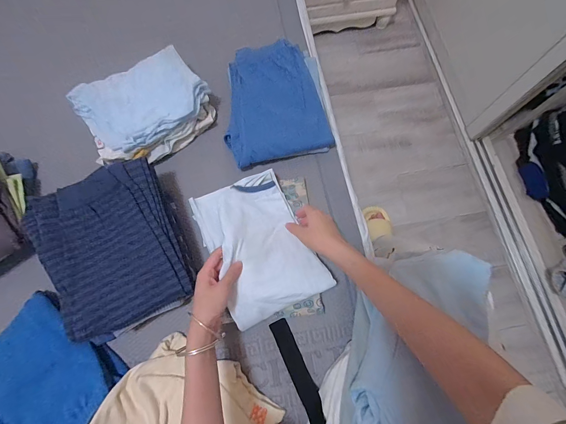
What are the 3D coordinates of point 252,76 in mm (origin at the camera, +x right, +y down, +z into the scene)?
(-64, -290, 603)

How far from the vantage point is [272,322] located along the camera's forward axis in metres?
0.505

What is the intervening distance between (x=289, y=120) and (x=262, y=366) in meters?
0.470

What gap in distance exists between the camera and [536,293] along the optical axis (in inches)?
37.45

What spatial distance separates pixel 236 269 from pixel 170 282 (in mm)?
107

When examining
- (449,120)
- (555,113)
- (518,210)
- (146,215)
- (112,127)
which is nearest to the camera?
(146,215)

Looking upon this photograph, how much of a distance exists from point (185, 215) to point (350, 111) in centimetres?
87.2

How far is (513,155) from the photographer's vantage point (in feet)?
3.441

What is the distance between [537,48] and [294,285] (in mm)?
1098

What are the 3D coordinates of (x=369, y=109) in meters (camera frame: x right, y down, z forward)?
(0.356, -0.421, 1.158)

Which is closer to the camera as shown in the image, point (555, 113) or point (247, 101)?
point (247, 101)

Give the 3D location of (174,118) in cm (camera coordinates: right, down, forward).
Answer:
(-21.4, -18.5, 55.9)

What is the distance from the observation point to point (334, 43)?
4.190 feet

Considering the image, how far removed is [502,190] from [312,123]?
904mm

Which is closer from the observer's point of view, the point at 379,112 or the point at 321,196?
the point at 321,196

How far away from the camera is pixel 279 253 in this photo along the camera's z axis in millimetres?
497

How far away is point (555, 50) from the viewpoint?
83.3 cm

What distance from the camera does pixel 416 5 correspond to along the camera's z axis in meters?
1.274

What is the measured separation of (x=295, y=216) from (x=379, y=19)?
1.206m

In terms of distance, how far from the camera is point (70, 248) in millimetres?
449

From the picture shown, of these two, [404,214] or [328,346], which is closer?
[328,346]

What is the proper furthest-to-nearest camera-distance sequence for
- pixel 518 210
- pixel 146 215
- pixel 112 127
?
pixel 518 210, pixel 112 127, pixel 146 215

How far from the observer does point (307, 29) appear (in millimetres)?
718
